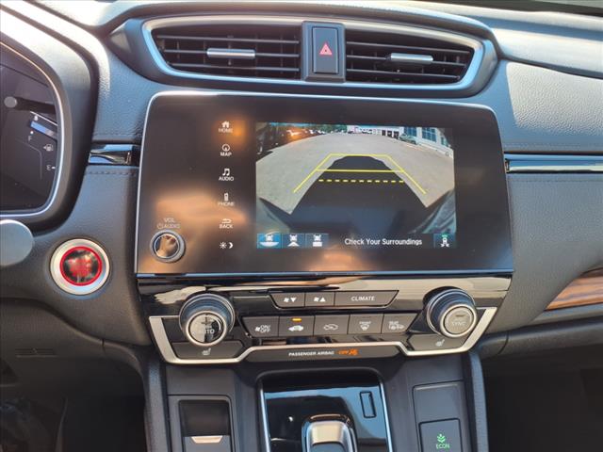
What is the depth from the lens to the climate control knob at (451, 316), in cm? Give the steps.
Edges: (425, 312), (477, 312)
Physical size across the view ~ 4.0 cm
Apparent size = 477 - 425 = 52 px
Focal length ~ 470 px
Distance = focal length * physical size / apparent size = 470 * 4.0 / 52 = 36.2 cm
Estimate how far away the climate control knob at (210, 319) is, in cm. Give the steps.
Edges: (178, 318), (235, 318)
Physical size across the view ~ 4.2 cm
Apparent size = 235 - 178 = 57 px
Distance = focal length * physical size / apparent size = 470 * 4.2 / 57 = 34.6 cm
